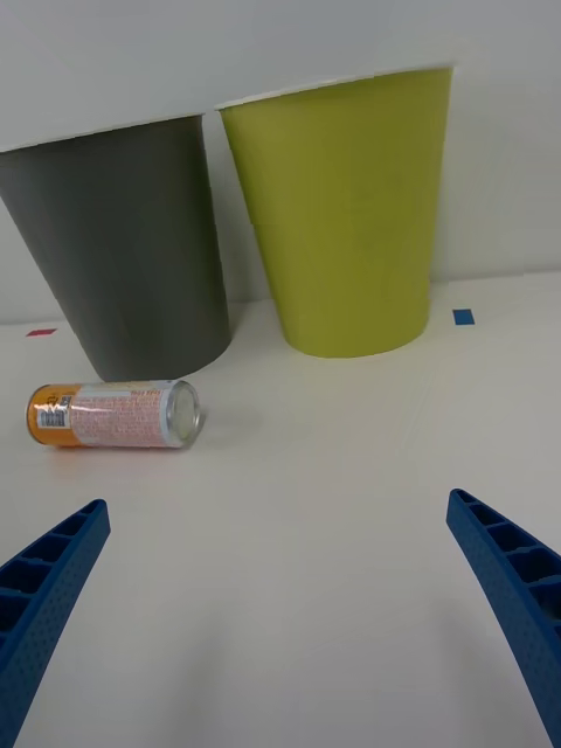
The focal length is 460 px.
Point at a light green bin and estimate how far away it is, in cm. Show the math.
Location: (351, 200)
Endpoints: (334, 82), (385, 351)
Apparent size = sqrt((385 - 334)**2 + (351 - 82)**2) = 274 px
Real size ~ 23.1 cm
Distance = focal length * real size / apparent size = 460 * 23.1 / 274 = 38.8 cm
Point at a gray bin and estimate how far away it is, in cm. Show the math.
Location: (127, 257)
Endpoints: (38, 267), (218, 242)
Apparent size = sqrt((218 - 38)**2 + (267 - 242)**2) = 182 px
Real size ~ 16.9 cm
Distance = focal length * real size / apparent size = 460 * 16.9 / 182 = 42.7 cm
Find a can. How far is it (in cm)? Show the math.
Location: (116, 413)
Endpoints: (27, 419), (202, 414)
Apparent size = sqrt((202 - 27)**2 + (419 - 414)**2) = 175 px
Real size ~ 14.1 cm
Distance = focal length * real size / apparent size = 460 * 14.1 / 175 = 37.1 cm
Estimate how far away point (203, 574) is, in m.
0.262
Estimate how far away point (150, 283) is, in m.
0.413
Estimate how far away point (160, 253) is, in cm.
40.4
